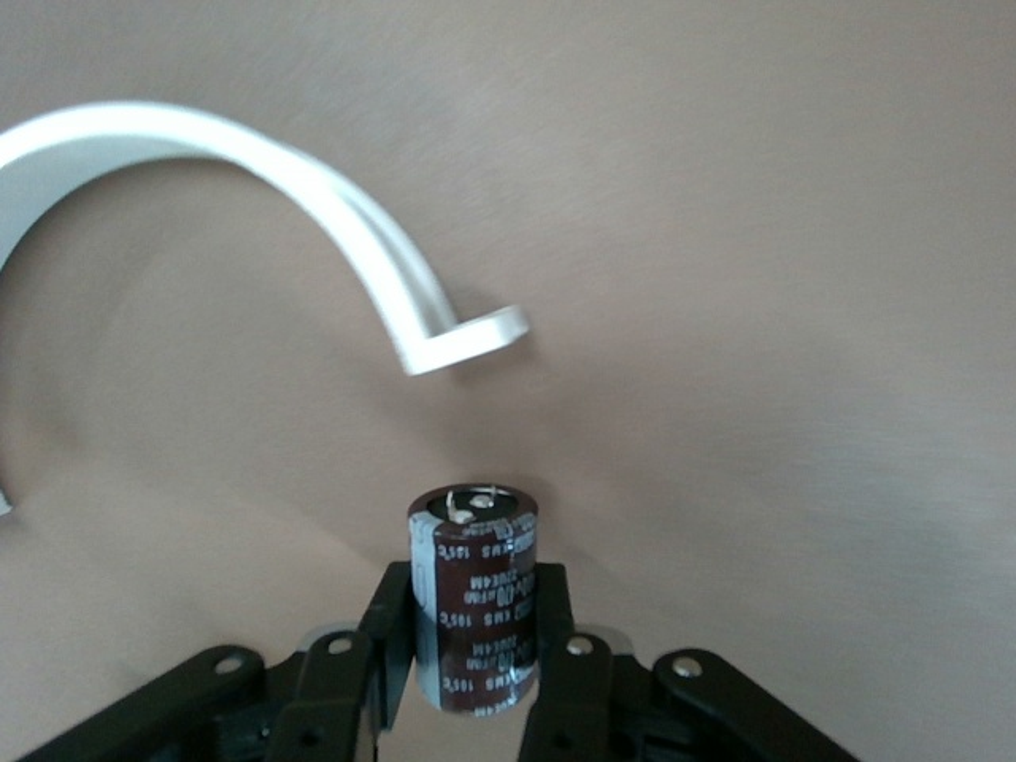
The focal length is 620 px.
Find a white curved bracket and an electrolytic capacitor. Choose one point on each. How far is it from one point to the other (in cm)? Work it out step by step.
White curved bracket: pixel (318, 191), depth ≈ 14.6 cm
Electrolytic capacitor: pixel (475, 604), depth ≈ 13.3 cm
Offset in the image plane ≈ 10.1 cm
Depth offset = 14.6 − 13.3 = 1.3 cm
Total distance = √(offset in the image plane² + depth offset²) = √(10.1² + 1.3²) = 10.2 cm
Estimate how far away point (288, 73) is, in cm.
16.3
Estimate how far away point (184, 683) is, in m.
0.10
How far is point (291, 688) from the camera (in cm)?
11.1
